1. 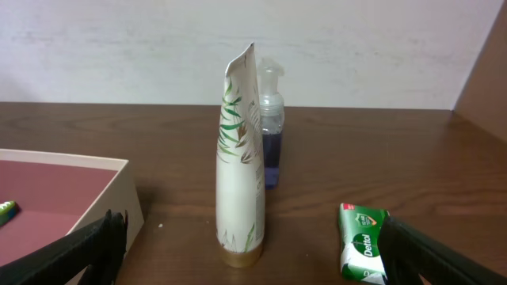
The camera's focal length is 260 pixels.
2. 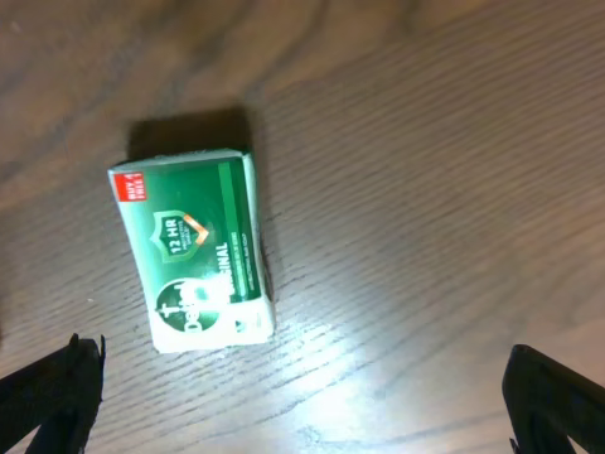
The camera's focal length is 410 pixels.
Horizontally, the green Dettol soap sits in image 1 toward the right.
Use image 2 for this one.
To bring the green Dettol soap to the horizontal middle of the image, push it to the right.
